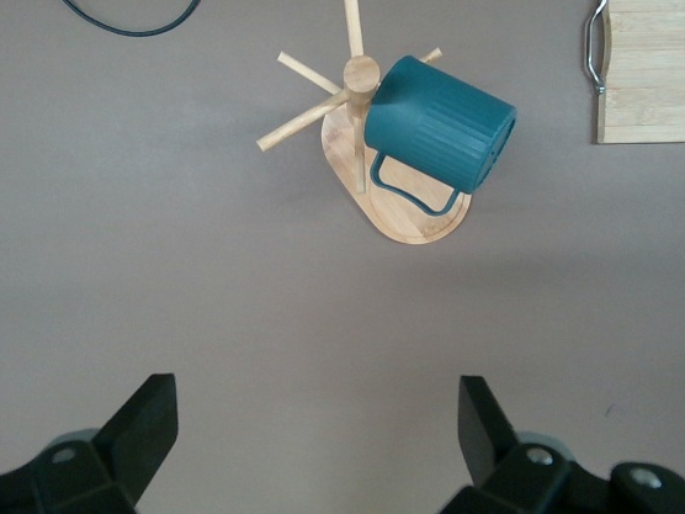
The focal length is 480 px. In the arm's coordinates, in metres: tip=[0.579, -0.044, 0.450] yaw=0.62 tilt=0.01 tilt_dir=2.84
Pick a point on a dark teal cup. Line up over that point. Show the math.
Dark teal cup: pixel (442, 126)
Going straight down, the gripper lands at: (342, 243)
Error right in the picture ≈ 0.080 m
Error up in the picture ≈ 0.116 m
Picture right, in the arm's axes = (cos(yaw), sin(yaw)) = (cos(0.62), sin(0.62)) = (0.814, 0.581)
Picture up, in the arm's axes = (-sin(yaw), cos(yaw)) = (-0.581, 0.814)
Move = error right × picture right + error up × picture up = 0.080 × (0.814, 0.581) + 0.116 × (-0.581, 0.814) = (-0.002, 0.141) m
New position = tip + move = (0.579, -0.044) + (-0.002, 0.141) = (0.577, 0.097) m
Length of the move = √((-0.002)² + 0.141²) = 0.141 m
Lined up to begin with (within 0.02 m)? 0.141 ≥ 0.02, so no
